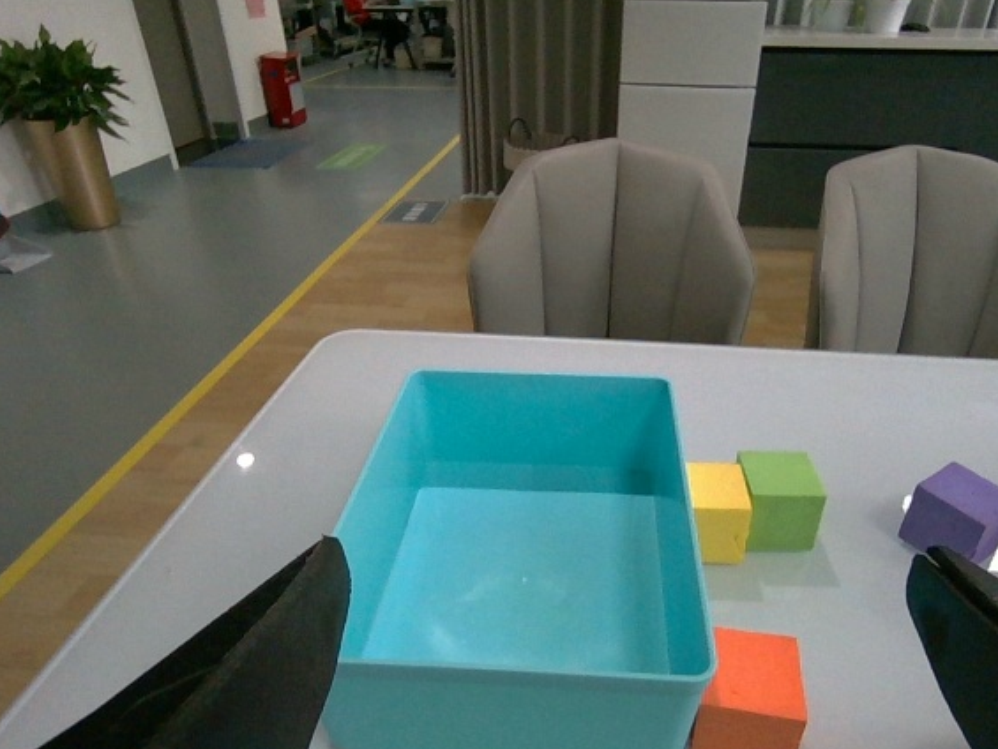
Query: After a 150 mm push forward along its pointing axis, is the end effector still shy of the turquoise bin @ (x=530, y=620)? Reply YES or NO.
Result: YES
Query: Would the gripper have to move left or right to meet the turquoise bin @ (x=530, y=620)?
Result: left
